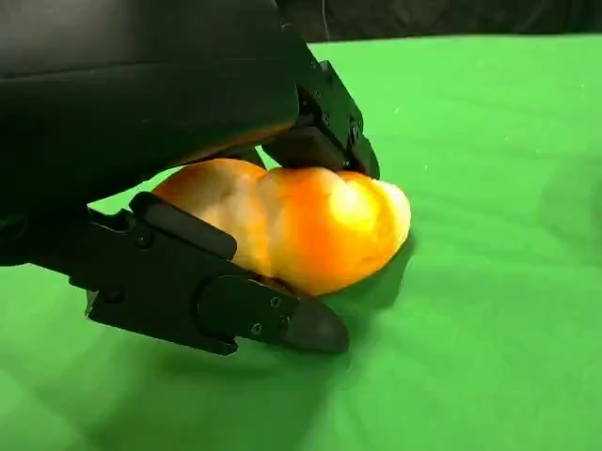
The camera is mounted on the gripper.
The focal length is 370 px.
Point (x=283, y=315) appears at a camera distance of 10 cm.
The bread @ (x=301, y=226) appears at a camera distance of 12 cm.
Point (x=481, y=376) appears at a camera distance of 11 cm.
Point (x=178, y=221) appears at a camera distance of 9 cm.
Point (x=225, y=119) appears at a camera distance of 7 cm.
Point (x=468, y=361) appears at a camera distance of 12 cm.
